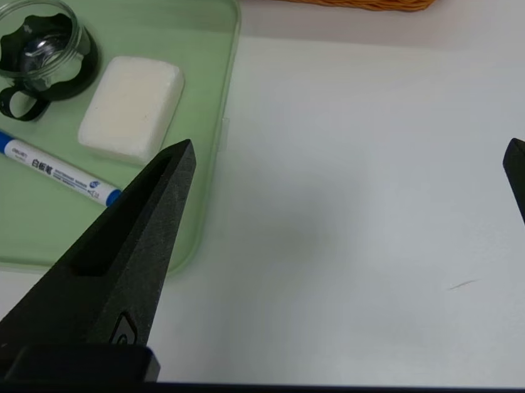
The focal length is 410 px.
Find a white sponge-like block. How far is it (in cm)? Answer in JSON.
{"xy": [135, 99], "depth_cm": 32.2}
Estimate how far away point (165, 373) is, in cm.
28.1
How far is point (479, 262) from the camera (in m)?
0.305
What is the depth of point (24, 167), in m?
0.333
